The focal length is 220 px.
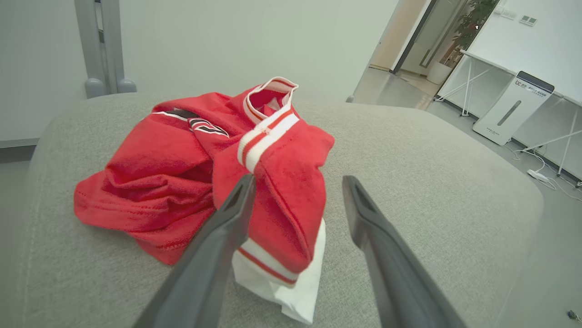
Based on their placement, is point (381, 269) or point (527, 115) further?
point (527, 115)

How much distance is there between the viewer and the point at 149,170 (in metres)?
0.17

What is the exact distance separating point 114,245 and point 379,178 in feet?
1.02

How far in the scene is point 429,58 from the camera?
3783 millimetres

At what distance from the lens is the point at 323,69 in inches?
35.45

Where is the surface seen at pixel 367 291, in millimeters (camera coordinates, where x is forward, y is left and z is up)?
(186, -66, -108)

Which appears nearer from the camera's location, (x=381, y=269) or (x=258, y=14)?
(x=381, y=269)

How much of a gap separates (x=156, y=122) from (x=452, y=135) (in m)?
0.72

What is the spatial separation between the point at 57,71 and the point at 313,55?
2.418ft

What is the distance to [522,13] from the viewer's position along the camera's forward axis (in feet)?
7.30

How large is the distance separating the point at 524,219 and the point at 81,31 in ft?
3.25

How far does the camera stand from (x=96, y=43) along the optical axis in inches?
19.35

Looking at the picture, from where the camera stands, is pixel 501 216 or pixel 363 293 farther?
pixel 501 216

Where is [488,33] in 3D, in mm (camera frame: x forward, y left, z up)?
(2498, -2351, 1542)

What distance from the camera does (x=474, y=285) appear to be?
236 millimetres

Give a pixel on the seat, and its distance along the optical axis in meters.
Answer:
[409, 172], 0.370 meters

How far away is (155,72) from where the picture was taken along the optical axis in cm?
59.7

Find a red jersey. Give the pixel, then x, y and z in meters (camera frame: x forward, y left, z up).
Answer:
[182, 168], at (0.168, 0.081, -0.004)

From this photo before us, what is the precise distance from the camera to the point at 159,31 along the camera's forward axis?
54.2cm
